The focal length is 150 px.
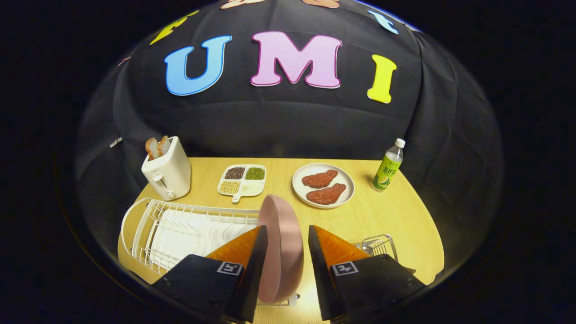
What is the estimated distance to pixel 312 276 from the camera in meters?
0.228

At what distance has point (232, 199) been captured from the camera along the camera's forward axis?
38.0cm

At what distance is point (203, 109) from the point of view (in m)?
0.456

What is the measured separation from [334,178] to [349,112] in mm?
332

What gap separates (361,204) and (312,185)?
0.165 metres

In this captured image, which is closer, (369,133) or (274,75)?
(274,75)

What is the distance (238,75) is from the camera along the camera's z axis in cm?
39.5

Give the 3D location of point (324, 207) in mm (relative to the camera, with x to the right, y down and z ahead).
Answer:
(87, 121, 375)

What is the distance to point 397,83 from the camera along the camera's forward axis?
453 mm

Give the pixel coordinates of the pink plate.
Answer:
[281, 243]

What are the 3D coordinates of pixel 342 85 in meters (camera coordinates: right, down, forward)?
(0.195, -0.369, 0.463)

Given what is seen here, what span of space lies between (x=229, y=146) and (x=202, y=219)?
0.375m

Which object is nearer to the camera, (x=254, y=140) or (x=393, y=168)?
(x=393, y=168)

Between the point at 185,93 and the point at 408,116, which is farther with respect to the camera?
the point at 408,116

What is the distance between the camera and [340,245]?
98mm

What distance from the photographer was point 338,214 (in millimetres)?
369

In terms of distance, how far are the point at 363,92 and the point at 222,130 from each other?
61.4cm

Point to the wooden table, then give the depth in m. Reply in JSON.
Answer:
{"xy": [405, 216], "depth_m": 0.345}

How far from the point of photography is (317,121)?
55.9cm
